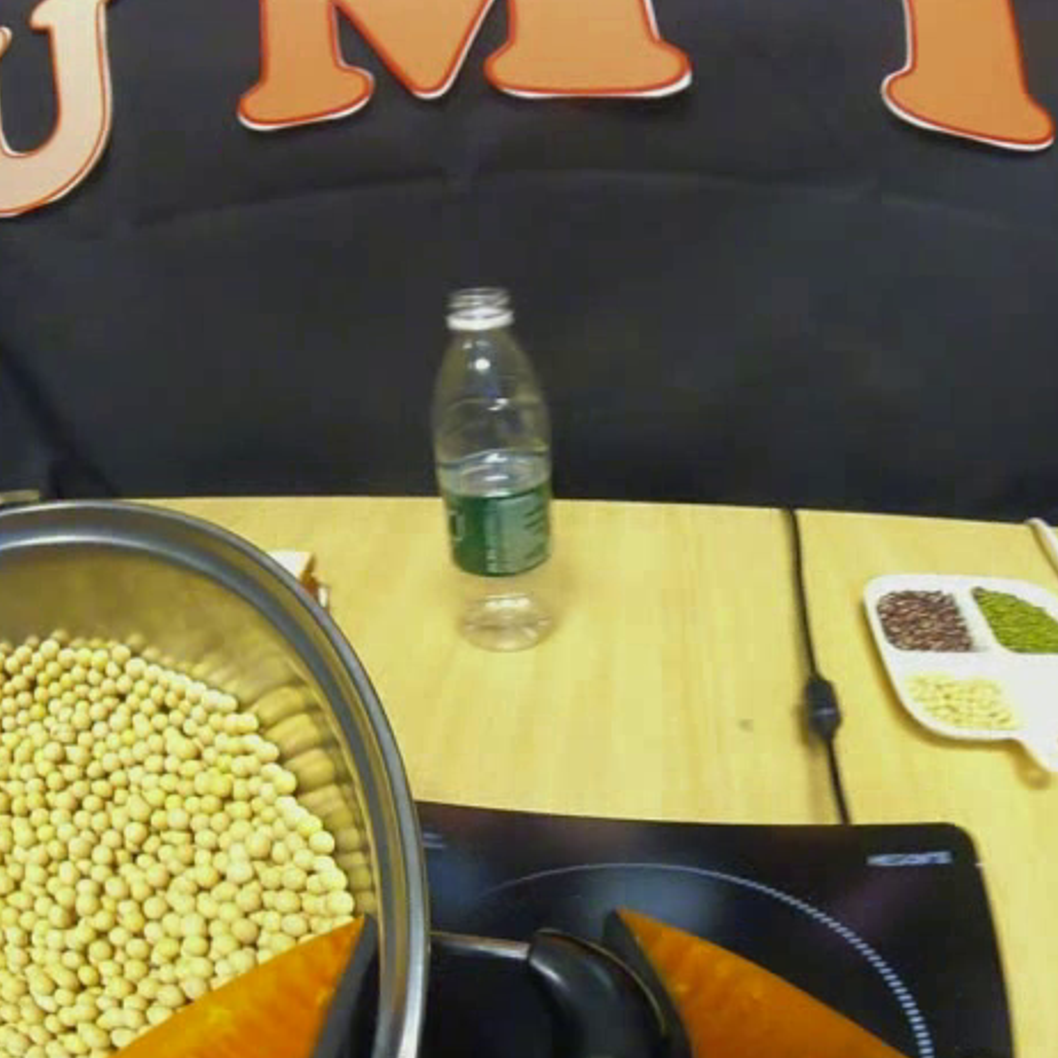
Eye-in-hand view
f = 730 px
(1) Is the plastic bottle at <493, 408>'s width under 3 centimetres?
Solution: no
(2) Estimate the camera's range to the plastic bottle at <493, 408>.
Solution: ~35.6 centimetres
